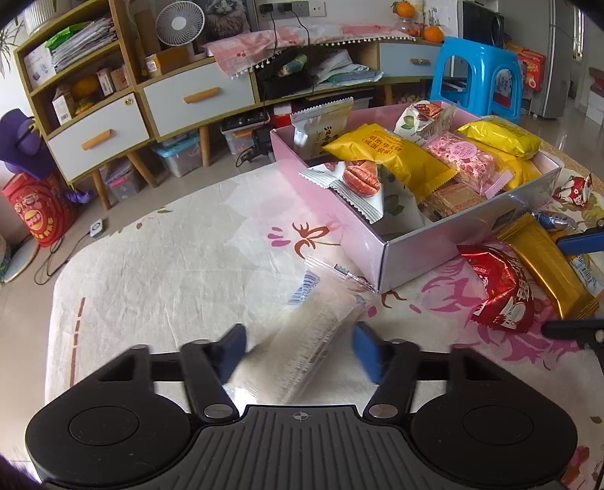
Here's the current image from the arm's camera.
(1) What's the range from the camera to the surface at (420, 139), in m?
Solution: Approximately 0.261 metres.
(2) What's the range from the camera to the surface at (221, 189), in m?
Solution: Approximately 0.286 metres.
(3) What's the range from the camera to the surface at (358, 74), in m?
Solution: Approximately 0.933 metres.
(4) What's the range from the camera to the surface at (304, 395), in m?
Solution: Approximately 0.139 metres.
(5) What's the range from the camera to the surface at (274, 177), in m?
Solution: Approximately 0.288 metres.
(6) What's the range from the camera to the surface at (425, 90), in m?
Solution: Approximately 1.152 metres.
